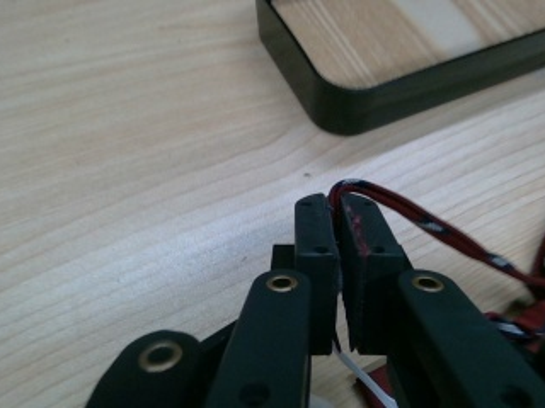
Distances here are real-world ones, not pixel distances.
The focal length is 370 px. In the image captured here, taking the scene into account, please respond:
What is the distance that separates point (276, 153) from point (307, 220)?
80 millimetres

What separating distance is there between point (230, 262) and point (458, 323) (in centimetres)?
9.8

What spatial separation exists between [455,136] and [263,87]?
9.8cm

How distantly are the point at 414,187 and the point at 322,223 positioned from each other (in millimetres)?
85

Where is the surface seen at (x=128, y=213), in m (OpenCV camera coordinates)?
(-0.059, 0.004, 0.155)

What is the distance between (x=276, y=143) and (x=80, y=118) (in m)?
0.093

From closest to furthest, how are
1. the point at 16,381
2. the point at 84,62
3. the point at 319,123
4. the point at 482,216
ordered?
the point at 16,381, the point at 482,216, the point at 319,123, the point at 84,62

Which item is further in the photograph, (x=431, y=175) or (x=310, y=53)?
(x=310, y=53)

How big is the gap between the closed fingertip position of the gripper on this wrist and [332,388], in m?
0.056

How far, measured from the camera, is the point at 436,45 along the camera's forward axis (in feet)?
0.619

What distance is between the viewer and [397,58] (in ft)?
0.605

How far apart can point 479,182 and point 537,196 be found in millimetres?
26

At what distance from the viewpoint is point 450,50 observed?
0.615 ft

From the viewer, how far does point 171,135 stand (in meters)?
0.174

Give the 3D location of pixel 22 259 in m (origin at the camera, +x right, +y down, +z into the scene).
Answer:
(-0.095, 0.021, 0.147)

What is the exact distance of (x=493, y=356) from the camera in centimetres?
5.1

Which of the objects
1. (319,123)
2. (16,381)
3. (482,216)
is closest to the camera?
(16,381)

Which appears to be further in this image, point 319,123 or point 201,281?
point 319,123

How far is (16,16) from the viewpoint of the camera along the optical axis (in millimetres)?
213

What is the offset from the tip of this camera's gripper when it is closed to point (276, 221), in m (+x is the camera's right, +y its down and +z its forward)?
(-0.015, 0.000, 0.040)

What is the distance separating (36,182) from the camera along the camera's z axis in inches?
6.39

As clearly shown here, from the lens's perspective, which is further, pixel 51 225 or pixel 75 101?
pixel 75 101

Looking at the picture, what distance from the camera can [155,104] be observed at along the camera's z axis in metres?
0.183

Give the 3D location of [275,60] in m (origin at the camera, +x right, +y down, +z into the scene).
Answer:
(0.002, -0.075, 0.193)

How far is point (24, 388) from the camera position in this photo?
12.6 centimetres

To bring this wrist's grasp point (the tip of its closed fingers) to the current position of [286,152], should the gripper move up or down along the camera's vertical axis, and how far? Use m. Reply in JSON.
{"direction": "up", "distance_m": 0.031}

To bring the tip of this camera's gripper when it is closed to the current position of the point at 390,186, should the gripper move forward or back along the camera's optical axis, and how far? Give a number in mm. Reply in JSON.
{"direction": "forward", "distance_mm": 47}
